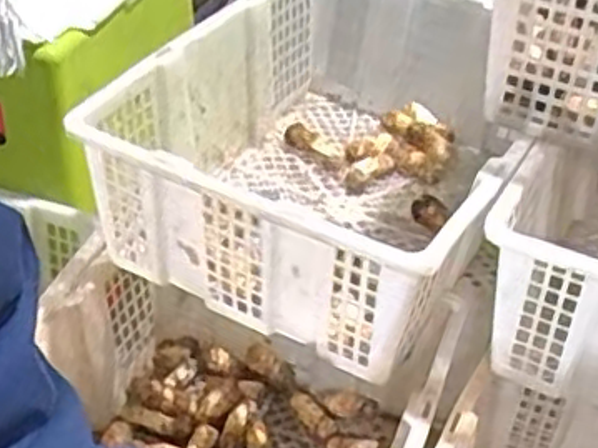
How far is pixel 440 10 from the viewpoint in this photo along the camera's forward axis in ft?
3.711

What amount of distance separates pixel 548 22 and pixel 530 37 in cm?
2.2

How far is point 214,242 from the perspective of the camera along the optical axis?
0.806 meters

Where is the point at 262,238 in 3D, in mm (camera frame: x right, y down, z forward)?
(-31, 12, 768)

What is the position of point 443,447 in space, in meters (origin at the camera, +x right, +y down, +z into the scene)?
(0.120, 0.186, 0.776)

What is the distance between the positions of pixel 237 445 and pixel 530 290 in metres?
0.352

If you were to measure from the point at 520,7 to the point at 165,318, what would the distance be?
0.521m

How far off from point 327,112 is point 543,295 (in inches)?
19.62

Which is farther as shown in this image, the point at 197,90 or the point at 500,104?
the point at 197,90

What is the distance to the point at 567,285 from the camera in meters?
0.730

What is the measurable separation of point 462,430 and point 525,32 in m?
0.346

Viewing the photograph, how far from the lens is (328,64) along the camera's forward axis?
1297 millimetres

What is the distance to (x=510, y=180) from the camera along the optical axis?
0.785 metres

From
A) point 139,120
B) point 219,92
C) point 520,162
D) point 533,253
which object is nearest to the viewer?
point 533,253

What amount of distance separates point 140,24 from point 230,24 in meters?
0.108

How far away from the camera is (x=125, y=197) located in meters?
0.835

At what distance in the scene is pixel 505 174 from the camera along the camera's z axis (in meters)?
0.790

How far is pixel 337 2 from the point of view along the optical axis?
1210 mm

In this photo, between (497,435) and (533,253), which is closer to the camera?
(533,253)

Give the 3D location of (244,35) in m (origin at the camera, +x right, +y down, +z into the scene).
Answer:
(-0.063, -0.210, 1.055)

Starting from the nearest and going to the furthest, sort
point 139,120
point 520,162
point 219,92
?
1. point 520,162
2. point 139,120
3. point 219,92

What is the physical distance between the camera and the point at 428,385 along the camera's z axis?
32.19 inches
